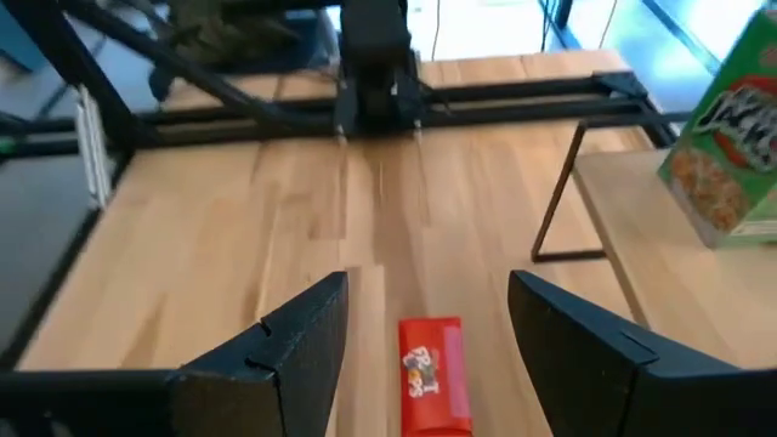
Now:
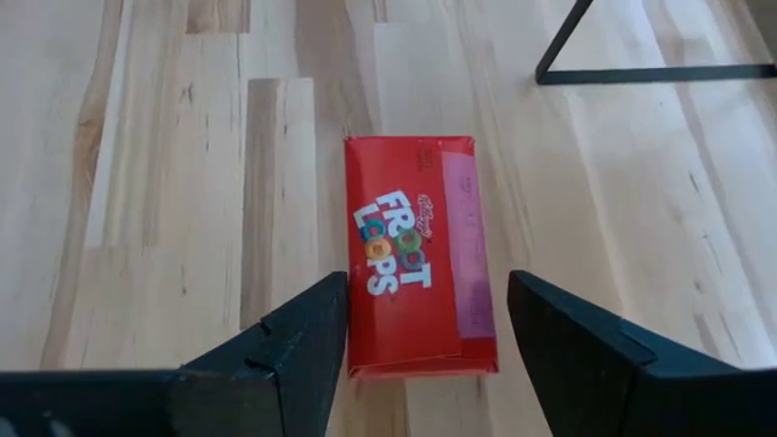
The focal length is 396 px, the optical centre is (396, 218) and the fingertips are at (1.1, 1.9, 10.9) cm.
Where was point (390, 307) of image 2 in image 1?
[419, 403]
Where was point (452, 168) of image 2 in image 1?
[448, 336]
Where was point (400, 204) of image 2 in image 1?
[423, 353]
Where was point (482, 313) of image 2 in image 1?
[462, 405]
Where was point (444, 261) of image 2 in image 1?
[445, 381]
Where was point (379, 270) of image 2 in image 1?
[414, 385]
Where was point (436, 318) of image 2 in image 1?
[441, 408]
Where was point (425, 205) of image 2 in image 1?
[435, 354]
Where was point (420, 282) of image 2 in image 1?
[433, 390]
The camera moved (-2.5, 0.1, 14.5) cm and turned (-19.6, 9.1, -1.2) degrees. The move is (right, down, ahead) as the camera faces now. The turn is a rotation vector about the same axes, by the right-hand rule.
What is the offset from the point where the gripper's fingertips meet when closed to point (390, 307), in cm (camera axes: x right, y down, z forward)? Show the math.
In image 1: (419, 403)
Lens distortion: small
Without the rotation = (419, 403) rotated by (19.6, -9.1, 1.2) degrees = (354, 256)
Disparity in y = 256 - 307 = -51 px
Pixels from centre = 256 - 218 = 38 px
Depth = (focal length · move down - pixels from centre · move ahead) / disparity = (396 · 0.1 - 38 · 14.5) / (-51) = (39.6 - 551) / (-51) = -511.4 / (-51) = 10.0 cm
Right of the camera = (x - centre x) · depth / focal length = (390 - 396) · 10.0 / 396 = -0.2 cm
Down from the camera = (y - centre y) · depth / focal length = (307 - 218) · 10.0 / 396 = 2.2 cm
From the fingertips = (right, down, depth) - fingertips = (-0.2, 2.2, 10.0) - (1.1, 1.9, 10.9) = (-1.3, 0.3, -0.9) cm
Is that point where the fingertips would close? yes
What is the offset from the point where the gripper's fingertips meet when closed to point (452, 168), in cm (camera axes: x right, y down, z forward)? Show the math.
In image 1: (448, 336)
Lens distortion: small
Without the rotation = (448, 336) rotated by (19.6, -9.1, 1.2) degrees = (382, 197)
Disparity in x = 382 - 452 = -70 px
Pixels from centre = 382 - 396 = -14 px
Depth = (focal length · move right - pixels from centre · move ahead) / disparity = (396 · (-2.5) - (-14) · 14.5) / (-70) = (-990 - (-203)) / (-70) = -787 / (-70) = 11.2 cm
Right of the camera = (x - centre x) · depth / focal length = (452 - 396) · 11.2 / 396 = 1.6 cm
Down from the camera = (y - centre y) · depth / focal length = (168 - 218) · 11.2 / 396 = -1.4 cm
From the fingertips = (right, down, depth) - fingertips = (1.6, -1.4, 11.2) - (1.1, 1.9, 10.9) = (0.5, -3.3, 0.3) cm
Is that point where the fingertips would close? no
